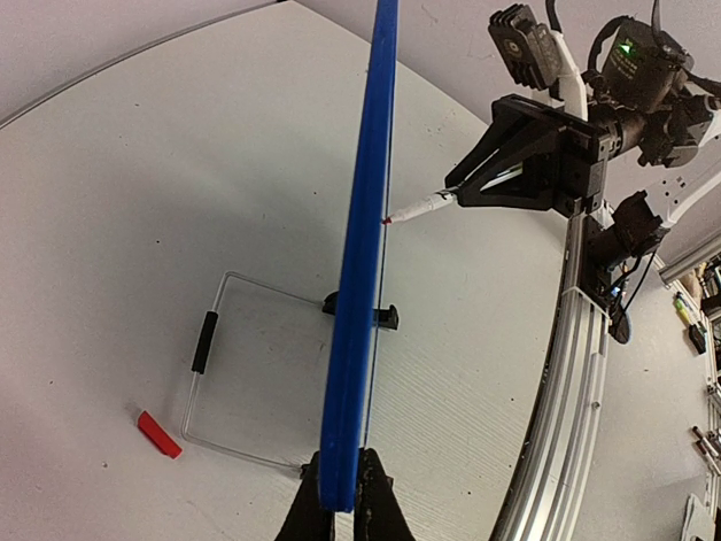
distance from camera to pixel column 661, row 357: 57.8 centimeters
Euclidean pixel column 335, row 231–pixel column 547, row 422: 33.0 centimeters
distance from camera to pixel column 547, row 422: 39.9 centimeters
nearer item, pixel column 335, row 231 vs pixel column 26, row 365: Pixel column 26, row 365
shallower of pixel column 622, row 379 and pixel column 659, row 153: Pixel column 659, row 153
pixel column 217, row 472 depth: 26.3 centimeters
